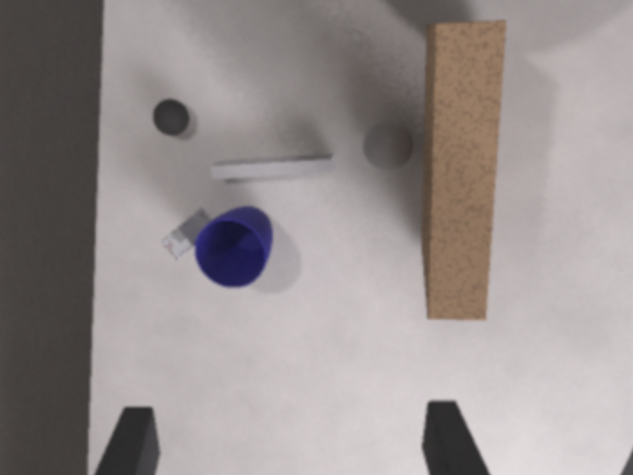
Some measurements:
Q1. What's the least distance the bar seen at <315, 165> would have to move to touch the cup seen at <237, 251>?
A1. About 25 mm.

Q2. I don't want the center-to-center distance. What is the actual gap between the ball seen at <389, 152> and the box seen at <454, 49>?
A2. About 9 mm.

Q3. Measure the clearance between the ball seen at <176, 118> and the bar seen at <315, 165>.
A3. About 36 mm.

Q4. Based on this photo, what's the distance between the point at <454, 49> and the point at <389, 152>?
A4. About 133 mm.

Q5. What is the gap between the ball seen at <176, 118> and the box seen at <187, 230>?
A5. About 67 mm.

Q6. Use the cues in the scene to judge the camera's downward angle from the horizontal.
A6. About 70 deg.

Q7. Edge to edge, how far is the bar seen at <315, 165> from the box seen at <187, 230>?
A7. About 37 mm.

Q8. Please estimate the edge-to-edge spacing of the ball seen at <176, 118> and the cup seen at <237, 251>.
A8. About 74 mm.

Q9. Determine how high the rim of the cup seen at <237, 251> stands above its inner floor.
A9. About 67 mm.

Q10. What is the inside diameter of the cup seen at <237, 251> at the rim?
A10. About 57 mm.

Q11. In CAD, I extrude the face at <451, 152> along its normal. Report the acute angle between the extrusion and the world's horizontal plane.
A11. About 90 deg.

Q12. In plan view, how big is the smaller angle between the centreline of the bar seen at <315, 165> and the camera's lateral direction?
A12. About 5 deg.

